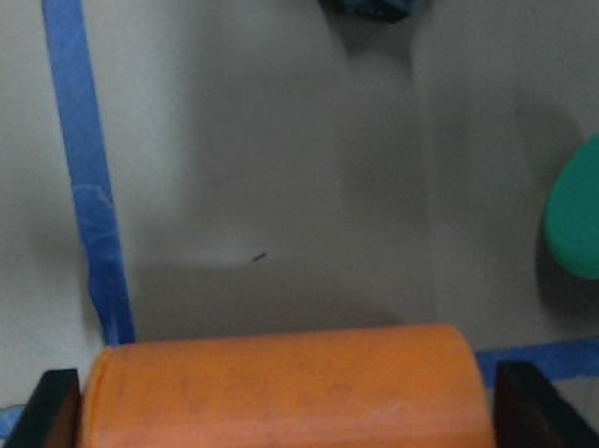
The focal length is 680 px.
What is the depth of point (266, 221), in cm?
16.8
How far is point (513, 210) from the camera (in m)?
0.165
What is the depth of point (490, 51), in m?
0.160
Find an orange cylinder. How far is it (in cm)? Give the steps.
Location: (349, 406)
Endpoints: (84, 405), (487, 405)
Size in pixels = 487 - 84 = 403 px
True size ~ 7.8 cm
Depth = focal length * true size / size in pixels = 680 * 7.8 / 403 = 13.2 cm
